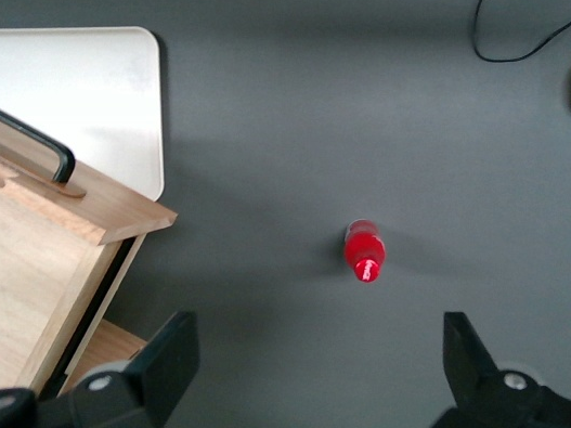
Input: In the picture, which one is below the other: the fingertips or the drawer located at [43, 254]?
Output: The fingertips appear below the drawer located at [43, 254] in the picture.
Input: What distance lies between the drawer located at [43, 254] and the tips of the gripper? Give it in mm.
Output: Around 414 mm to the drawer located at [43, 254].
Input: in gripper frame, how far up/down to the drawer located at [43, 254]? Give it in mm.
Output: Go 64 mm down.
